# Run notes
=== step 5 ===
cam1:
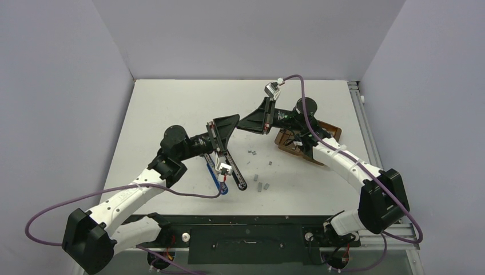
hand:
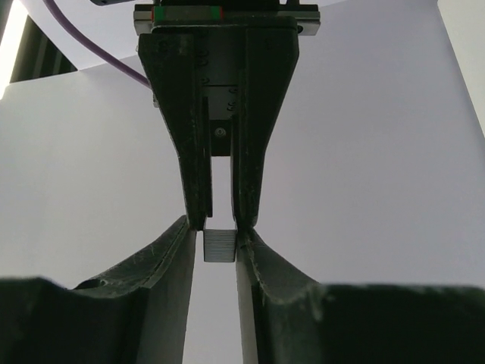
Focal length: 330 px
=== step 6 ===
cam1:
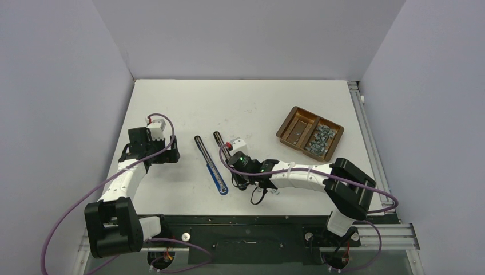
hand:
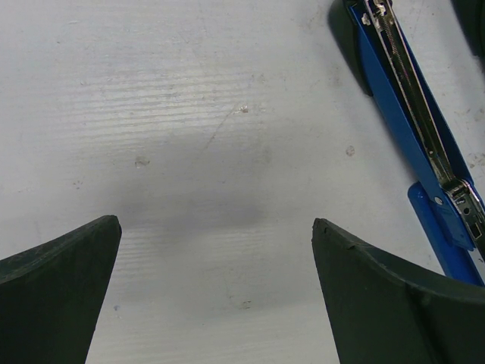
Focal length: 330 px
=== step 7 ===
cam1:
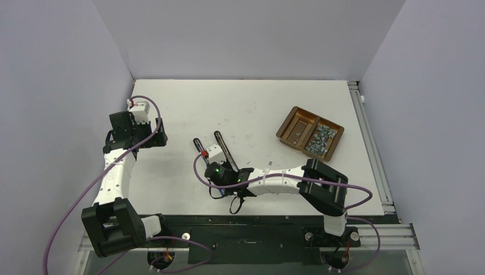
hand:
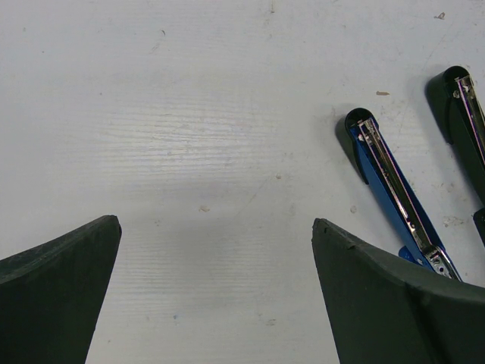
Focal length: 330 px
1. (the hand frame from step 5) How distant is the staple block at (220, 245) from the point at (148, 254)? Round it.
0.03 meters
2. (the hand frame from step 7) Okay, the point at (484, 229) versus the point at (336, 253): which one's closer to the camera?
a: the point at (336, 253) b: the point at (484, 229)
a
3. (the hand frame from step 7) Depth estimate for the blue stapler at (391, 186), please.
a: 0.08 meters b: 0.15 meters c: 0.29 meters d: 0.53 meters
c
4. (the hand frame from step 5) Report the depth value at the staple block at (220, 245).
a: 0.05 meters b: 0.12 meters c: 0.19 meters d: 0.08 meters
b
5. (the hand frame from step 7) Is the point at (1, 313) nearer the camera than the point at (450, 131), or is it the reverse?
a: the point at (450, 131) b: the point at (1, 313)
b
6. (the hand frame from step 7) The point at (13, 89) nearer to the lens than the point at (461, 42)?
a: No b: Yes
b
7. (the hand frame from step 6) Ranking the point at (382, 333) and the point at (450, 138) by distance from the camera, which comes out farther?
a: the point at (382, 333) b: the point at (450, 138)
b
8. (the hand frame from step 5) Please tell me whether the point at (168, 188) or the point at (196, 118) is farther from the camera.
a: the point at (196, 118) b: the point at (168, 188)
b
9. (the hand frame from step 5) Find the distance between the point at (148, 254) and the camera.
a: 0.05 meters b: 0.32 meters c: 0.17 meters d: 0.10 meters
d
